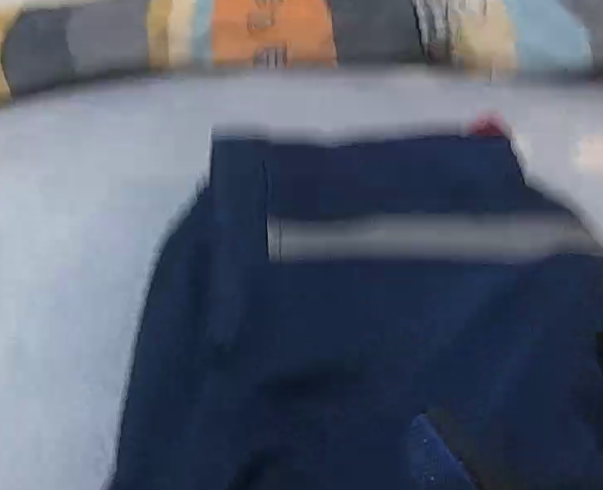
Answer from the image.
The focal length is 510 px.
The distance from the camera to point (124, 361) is 10.1 inches.
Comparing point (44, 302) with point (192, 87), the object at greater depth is point (192, 87).
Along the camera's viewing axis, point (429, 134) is 14.1 inches out.
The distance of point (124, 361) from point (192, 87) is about 18.9 inches.
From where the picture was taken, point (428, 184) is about 12.0 inches away.
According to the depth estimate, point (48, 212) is 15.4 inches from the camera.
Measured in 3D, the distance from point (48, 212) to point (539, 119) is 21.1 inches.
